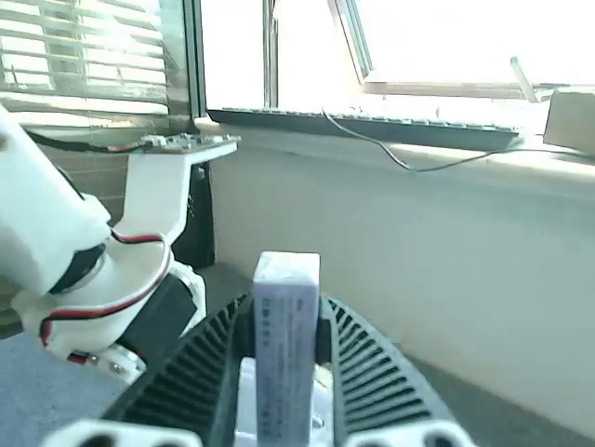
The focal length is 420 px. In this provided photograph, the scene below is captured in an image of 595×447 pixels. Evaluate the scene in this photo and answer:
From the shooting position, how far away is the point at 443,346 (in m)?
0.534

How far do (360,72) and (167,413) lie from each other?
103.7cm

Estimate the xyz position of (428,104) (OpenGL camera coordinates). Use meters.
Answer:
(0.270, 0.268, -0.945)

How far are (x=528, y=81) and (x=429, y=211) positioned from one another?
42.4 centimetres

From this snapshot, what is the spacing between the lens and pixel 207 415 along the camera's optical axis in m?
0.081

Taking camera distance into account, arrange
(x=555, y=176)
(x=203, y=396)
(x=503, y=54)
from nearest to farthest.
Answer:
(x=203, y=396), (x=555, y=176), (x=503, y=54)

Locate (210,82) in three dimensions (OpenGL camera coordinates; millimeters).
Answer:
(-192, 278, -825)

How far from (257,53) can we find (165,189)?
783mm

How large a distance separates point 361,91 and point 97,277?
99.5 cm

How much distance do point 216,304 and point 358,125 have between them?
0.375m

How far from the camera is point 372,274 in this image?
59.2 cm

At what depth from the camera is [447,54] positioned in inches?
34.47

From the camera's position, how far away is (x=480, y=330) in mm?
495

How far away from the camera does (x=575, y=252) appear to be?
409 mm

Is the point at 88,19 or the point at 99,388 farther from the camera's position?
the point at 88,19

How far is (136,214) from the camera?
0.188m

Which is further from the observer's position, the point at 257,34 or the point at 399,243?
the point at 257,34

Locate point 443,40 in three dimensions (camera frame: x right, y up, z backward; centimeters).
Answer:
(28.0, 37.8, -86.9)

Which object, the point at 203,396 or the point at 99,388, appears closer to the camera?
the point at 203,396

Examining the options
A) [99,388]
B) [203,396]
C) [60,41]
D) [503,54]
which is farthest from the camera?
[503,54]

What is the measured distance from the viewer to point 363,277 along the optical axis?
605 millimetres

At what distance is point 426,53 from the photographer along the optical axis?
35.60 inches

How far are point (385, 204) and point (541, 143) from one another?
0.197 meters
